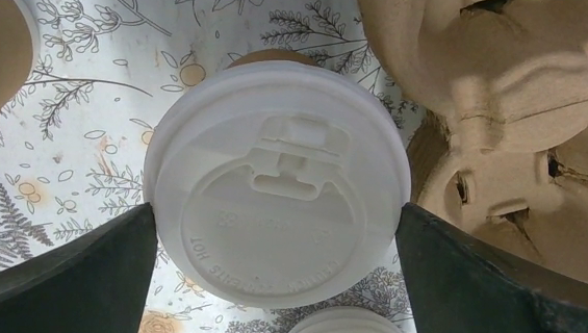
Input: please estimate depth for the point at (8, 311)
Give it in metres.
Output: 0.068m
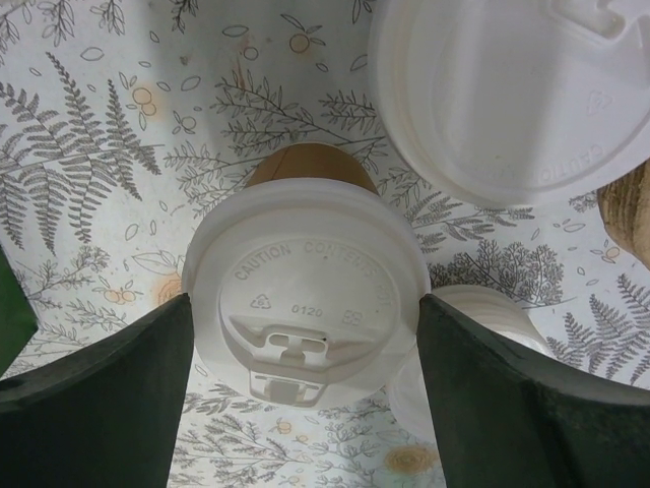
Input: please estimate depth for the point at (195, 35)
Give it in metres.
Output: 0.193m
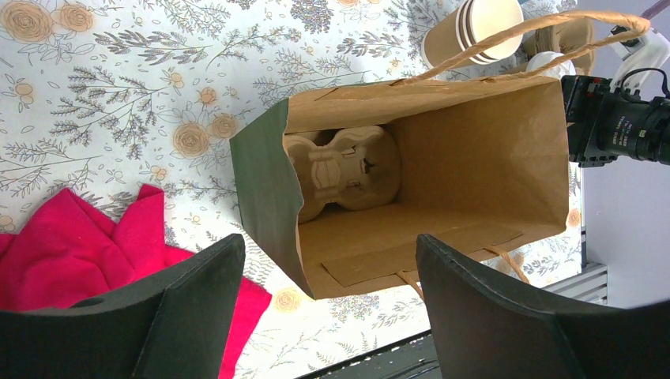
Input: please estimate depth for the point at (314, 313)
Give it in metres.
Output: 0.473m
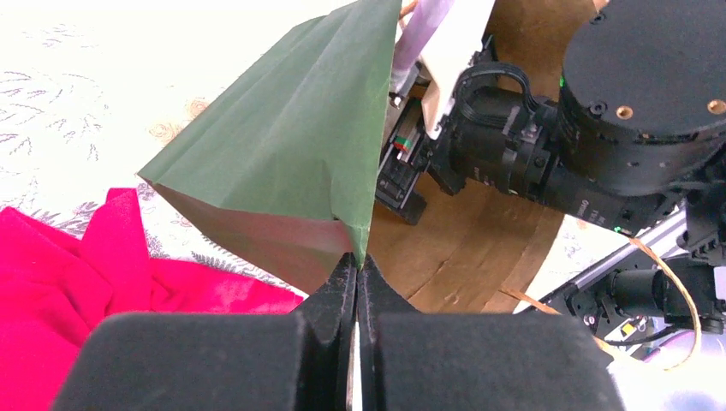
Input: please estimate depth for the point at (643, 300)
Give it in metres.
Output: 0.479m
